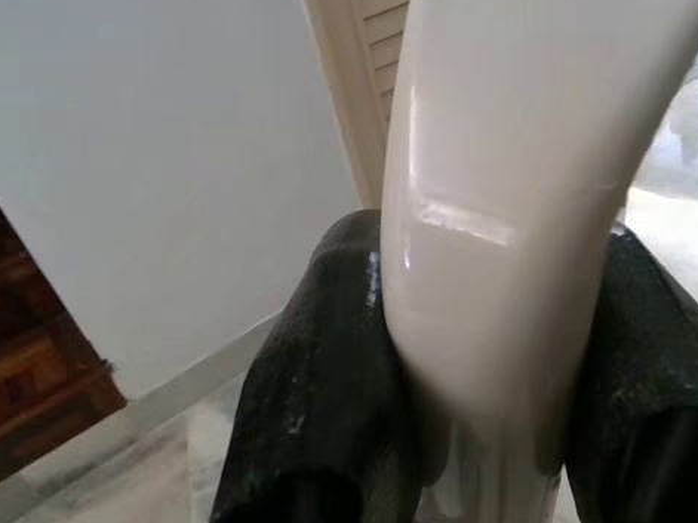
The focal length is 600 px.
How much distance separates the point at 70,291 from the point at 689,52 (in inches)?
42.05

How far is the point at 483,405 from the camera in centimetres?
6.2

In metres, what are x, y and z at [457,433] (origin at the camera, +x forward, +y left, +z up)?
(0.064, -0.012, -0.018)

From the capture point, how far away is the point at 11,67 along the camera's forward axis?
0.895m

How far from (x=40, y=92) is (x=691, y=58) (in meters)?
0.999

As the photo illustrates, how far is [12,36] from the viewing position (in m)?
0.886

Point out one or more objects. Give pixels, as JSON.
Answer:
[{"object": "dustpan handle", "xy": [517, 193]}]

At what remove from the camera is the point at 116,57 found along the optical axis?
3.096 ft

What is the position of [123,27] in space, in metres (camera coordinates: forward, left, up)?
(0.934, 0.340, 0.356)

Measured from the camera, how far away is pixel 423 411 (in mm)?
65

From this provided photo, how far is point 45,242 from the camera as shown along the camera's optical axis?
38.58 inches

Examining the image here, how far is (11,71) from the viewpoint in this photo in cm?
89.7

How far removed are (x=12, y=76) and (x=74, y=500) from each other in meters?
0.715

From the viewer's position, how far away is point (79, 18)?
0.908 m
